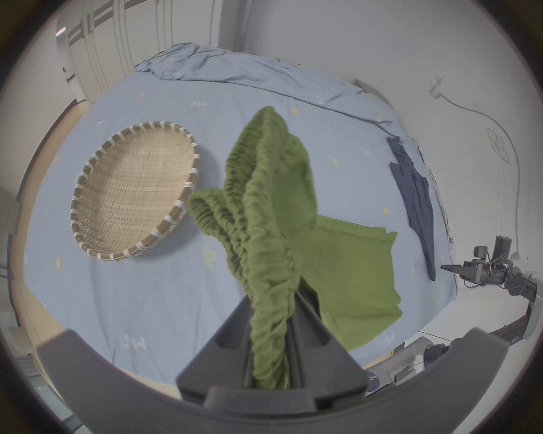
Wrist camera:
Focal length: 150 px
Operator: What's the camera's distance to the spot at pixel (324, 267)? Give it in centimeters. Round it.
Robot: 28 cm
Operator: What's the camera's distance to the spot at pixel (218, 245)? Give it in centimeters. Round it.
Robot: 25 cm
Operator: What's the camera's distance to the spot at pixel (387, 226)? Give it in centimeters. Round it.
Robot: 38 cm
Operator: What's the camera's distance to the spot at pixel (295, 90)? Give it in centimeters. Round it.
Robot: 49 cm
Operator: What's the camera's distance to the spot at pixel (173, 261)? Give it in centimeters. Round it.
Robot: 22 cm
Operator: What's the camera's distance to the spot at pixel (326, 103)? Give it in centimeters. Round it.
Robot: 51 cm
